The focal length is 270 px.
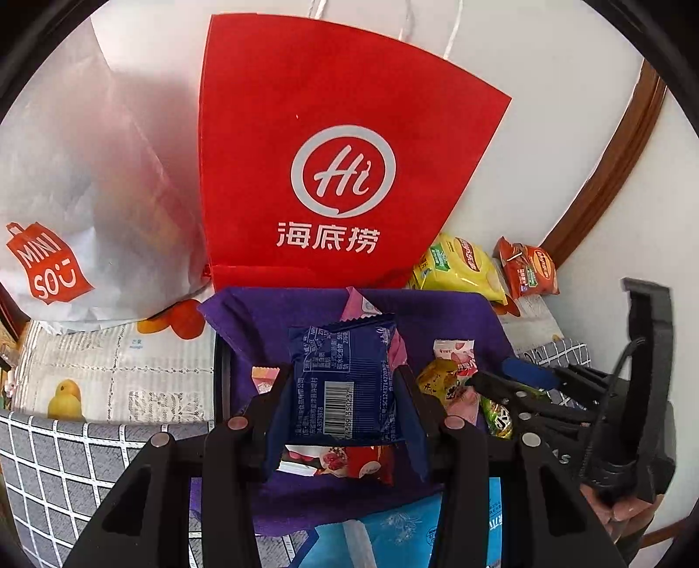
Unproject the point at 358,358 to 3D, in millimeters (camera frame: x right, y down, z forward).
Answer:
(6, 23, 111)

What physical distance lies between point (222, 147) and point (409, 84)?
5.44 inches

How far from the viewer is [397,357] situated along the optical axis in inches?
8.16

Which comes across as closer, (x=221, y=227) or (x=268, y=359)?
(x=221, y=227)

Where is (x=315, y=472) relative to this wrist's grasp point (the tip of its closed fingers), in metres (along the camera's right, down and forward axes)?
(-0.020, 0.081, 0.028)

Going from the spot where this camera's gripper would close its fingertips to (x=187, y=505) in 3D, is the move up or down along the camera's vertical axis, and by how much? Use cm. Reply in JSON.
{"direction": "down", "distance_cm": 2.5}

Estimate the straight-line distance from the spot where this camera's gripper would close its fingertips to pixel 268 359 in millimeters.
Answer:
134

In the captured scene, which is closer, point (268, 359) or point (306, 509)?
point (306, 509)

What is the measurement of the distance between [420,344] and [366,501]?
7.17 inches

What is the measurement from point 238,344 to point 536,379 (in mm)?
254

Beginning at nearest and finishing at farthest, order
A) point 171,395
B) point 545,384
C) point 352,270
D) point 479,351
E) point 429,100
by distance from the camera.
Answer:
point 429,100 < point 545,384 < point 171,395 < point 352,270 < point 479,351

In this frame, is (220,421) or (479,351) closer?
(220,421)

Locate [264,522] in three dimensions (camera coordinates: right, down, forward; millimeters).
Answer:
(-53, 144, 128)

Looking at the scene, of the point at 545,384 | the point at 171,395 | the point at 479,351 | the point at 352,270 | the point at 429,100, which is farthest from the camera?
the point at 479,351

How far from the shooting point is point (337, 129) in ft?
0.53

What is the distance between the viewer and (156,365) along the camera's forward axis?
0.677ft

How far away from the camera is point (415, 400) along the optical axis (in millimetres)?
86

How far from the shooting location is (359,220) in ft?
0.76

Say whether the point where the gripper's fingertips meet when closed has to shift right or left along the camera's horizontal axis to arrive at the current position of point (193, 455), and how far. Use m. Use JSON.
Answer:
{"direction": "left", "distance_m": 0.045}

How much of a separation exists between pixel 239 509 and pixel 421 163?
237 millimetres

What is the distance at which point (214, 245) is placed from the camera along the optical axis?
0.719 ft

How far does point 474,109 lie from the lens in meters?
0.15

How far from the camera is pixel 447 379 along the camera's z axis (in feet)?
0.70

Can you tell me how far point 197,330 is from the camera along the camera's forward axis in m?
0.24

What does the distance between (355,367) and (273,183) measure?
6.05 inches

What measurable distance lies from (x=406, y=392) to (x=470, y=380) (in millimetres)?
120

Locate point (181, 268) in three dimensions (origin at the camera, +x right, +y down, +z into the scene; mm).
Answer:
(-163, -36, 233)
